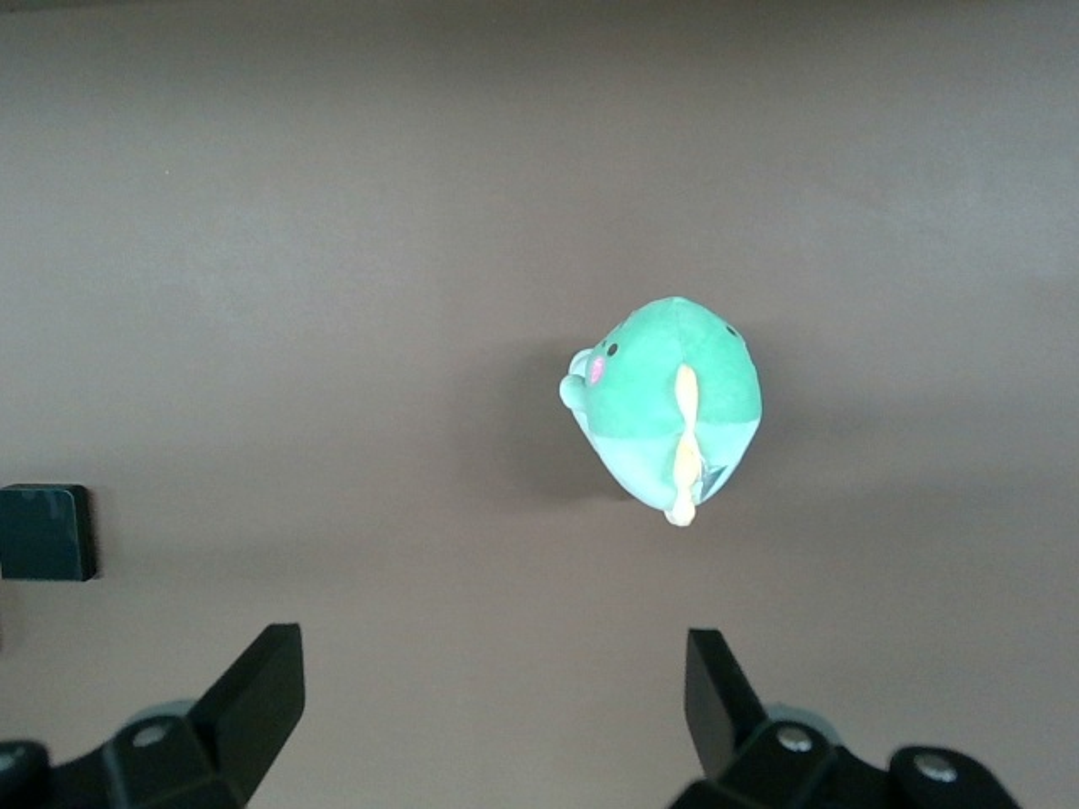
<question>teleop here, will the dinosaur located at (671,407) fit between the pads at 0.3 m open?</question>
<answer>Yes</answer>
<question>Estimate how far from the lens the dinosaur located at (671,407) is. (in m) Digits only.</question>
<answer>0.357</answer>
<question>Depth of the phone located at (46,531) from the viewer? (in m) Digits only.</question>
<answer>0.555</answer>
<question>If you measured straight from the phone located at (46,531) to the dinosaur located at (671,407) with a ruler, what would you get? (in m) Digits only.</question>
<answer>0.546</answer>
